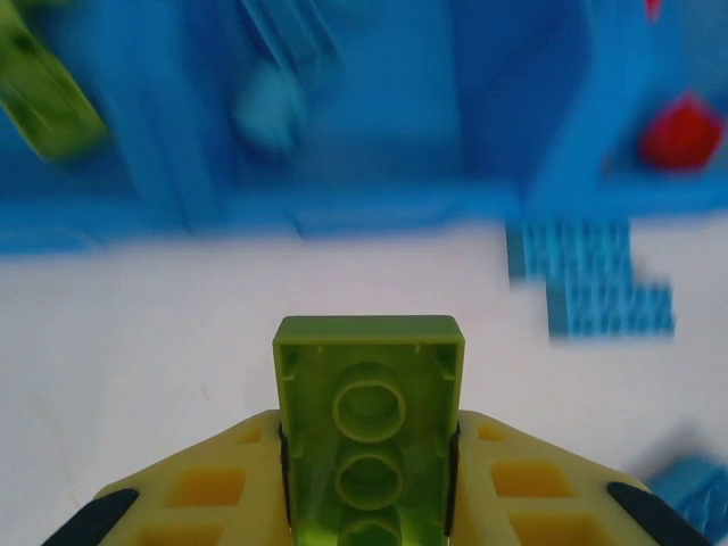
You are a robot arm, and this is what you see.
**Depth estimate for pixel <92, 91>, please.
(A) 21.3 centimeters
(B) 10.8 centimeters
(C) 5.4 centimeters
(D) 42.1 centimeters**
(A)

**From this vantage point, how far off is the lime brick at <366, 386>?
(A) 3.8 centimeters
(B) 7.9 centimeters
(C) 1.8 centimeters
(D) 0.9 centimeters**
(B)

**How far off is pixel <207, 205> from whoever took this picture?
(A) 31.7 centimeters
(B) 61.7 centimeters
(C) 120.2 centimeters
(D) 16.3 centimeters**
(D)

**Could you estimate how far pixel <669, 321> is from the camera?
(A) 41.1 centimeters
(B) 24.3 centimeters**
(B)

